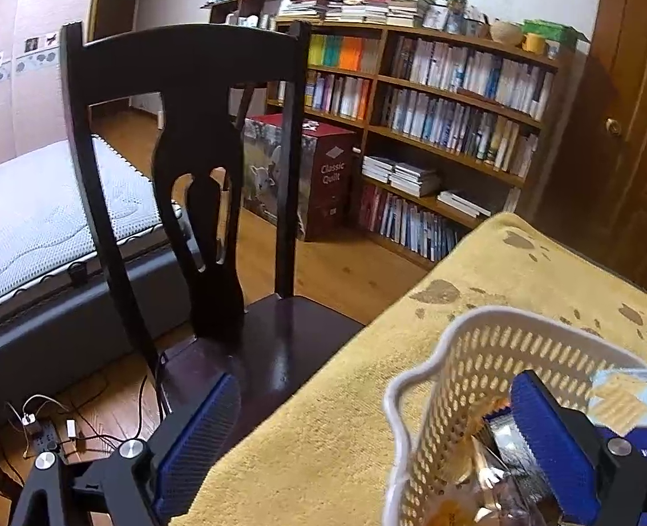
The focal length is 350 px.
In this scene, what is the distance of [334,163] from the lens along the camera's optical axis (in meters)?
1.646

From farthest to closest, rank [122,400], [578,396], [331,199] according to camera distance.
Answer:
[331,199] > [122,400] > [578,396]

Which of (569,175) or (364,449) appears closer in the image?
(364,449)

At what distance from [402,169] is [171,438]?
1653mm

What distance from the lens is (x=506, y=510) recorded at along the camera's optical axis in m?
0.085

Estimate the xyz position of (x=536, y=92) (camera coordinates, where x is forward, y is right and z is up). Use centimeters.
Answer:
(108.0, 80.6, 69.1)

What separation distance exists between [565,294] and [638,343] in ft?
0.346

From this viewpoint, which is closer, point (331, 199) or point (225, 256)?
point (225, 256)

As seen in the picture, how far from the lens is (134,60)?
35.7 cm

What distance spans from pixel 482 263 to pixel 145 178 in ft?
4.580

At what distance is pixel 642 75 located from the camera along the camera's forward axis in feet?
2.693

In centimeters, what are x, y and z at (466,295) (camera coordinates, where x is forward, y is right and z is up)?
(27.6, 11.9, -2.7)

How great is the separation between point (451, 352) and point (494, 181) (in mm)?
1492

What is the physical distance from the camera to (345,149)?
165.7 cm

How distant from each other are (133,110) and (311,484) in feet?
17.260

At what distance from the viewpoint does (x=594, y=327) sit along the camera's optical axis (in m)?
0.262

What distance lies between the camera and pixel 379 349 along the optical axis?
22.9cm

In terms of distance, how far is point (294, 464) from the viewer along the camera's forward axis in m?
0.156

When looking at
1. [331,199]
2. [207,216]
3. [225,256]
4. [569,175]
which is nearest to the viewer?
[207,216]

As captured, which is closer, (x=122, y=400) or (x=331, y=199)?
(x=122, y=400)

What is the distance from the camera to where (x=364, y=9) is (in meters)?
1.385

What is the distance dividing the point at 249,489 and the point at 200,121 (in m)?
0.482

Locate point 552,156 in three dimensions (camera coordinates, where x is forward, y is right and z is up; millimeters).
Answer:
(1260, 989, 489)
